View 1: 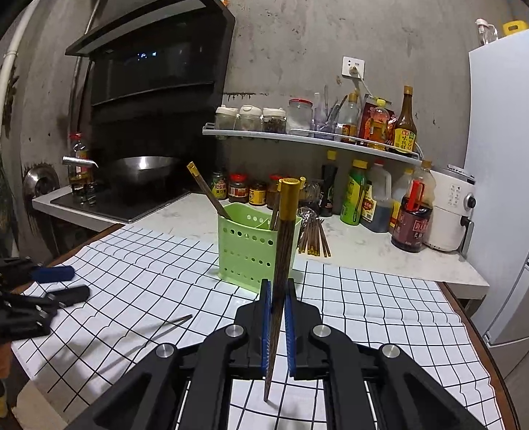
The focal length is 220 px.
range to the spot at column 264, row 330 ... 79 millimeters.
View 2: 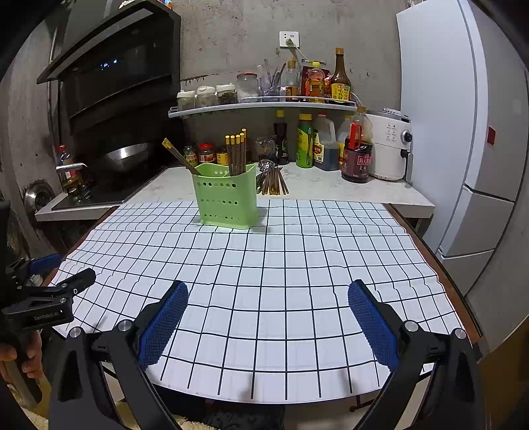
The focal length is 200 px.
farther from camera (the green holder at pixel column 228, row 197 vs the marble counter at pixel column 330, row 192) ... The marble counter.
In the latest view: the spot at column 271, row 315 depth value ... 278 millimeters.
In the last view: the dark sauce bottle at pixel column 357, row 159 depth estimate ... 670 millimeters.
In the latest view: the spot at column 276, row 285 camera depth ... 327 millimeters.
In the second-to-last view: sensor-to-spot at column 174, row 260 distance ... 460 millimeters.
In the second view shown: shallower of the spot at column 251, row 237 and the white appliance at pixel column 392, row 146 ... The spot at column 251, row 237.
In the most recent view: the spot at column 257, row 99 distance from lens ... 705 millimeters.
